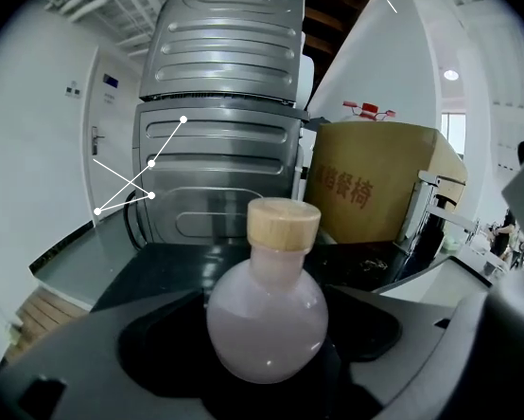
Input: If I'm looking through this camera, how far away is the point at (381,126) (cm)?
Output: 30.4
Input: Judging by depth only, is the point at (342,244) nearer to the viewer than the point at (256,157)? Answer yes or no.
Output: yes
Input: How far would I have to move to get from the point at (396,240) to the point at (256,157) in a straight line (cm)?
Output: 41.4
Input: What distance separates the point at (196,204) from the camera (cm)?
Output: 41.8
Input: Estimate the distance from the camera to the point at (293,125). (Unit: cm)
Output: 38.4
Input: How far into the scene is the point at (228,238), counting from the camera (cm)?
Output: 47.5
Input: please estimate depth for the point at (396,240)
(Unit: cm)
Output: 23.9
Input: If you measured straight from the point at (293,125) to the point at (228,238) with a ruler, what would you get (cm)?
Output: 41.3
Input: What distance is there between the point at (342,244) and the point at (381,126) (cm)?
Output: 37.1
